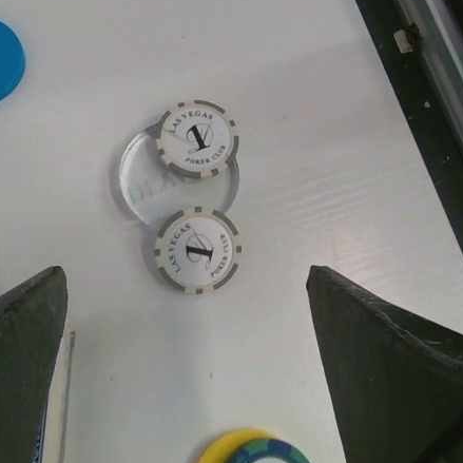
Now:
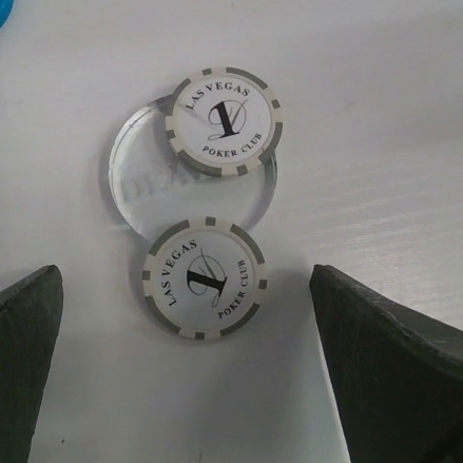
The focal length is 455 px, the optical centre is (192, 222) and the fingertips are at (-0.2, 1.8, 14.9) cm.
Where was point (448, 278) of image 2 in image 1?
[364, 231]
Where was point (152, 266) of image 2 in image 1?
[161, 245]
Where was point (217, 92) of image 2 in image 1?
[190, 118]
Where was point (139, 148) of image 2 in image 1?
[138, 163]
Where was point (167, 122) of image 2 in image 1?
[157, 144]
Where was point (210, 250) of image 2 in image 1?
[200, 229]
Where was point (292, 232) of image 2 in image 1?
[254, 211]
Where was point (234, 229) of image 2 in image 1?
[215, 213]
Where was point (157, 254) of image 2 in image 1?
[164, 237]
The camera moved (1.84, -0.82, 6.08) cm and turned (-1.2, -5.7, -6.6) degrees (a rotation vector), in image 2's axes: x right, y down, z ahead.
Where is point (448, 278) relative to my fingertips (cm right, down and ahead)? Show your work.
Same point in image 1: (364, 231)
Lens distortion: small
Corrected for the turn = (364, 231) rotated by (1.2, 5.7, 6.6) degrees = (416, 245)
Parallax in y = 245 − 278 = -33 px
Pixels from centre = 245 − 222 = 23 px
Depth = (focal length × move down − pixels from centre × move ahead) ÷ parallax = (455 × (-0.82) − 23 × 6.08) ÷ (-33) = (-373.1 − 139.84) ÷ (-33) = -512.94 ÷ (-33) = 15.5 cm
Right of the camera = (x − centre x) × depth ÷ focal length = (448 − 192) × 15.5 ÷ 455 = 8.7 cm
Down from the camera = (y − centre y) × depth ÷ focal length = (278 − 222) × 15.5 ÷ 455 = 1.9 cm
Offset = (right, down, depth) − fingertips = (8.7, 1.9, 15.5) − (-0.2, 1.8, 14.9) = (8.9, 0.1, 0.6) cm
If I closed now, would that point be between the fingertips? no
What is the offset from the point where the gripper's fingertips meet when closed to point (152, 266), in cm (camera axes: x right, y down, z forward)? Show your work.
Same point in image 1: (161, 245)
Lens distortion: small
Corrected for the turn = (161, 245) rotated by (1.2, 5.7, 6.6) degrees = (204, 234)
Parallax in x = 204 − 152 = 52 px
Pixels from centre = 204 − 192 = 12 px
Depth = (focal length × move right − pixels from centre × move ahead) ÷ parallax = (455 × 1.84 − 12 × 6.08) ÷ 52 = (837.2 − 72.96) ÷ 52 = 764.24 ÷ 52 = 14.7 cm
Right of the camera = (x − centre x) × depth ÷ focal length = (152 − 192) × 14.7 ÷ 455 = -1.3 cm
Down from the camera = (y − centre y) × depth ÷ focal length = (266 − 222) × 14.7 ÷ 455 = 1.4 cm
Offset = (right, down, depth) − fingertips = (-1.3, 1.4, 14.7) − (-0.2, 1.8, 14.9) = (-1.1, -0.4, -0.2) cm
If I closed now, would that point be between the fingertips? yes
